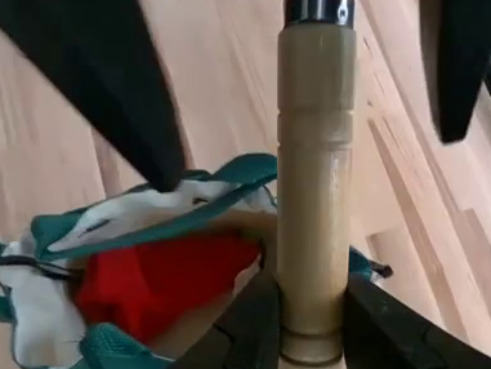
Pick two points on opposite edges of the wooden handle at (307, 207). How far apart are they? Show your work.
Real span ≈ 1.5 cm
Edge pixels: (277, 207), (347, 207)
Apparent span = 347 − 277 = 70 px
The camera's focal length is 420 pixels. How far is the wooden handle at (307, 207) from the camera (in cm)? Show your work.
Depth = focal length × real span ÷ apparent span = 420 × 1.5 ÷ 70 = 9.0 cm
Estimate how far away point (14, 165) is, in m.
0.393
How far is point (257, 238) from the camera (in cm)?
34.1
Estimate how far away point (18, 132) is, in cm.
40.1
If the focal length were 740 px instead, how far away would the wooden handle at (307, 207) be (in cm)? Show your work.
Depth = focal length × real span ÷ apparent span = 740 × 1.5 ÷ 70 = 15.9 cm
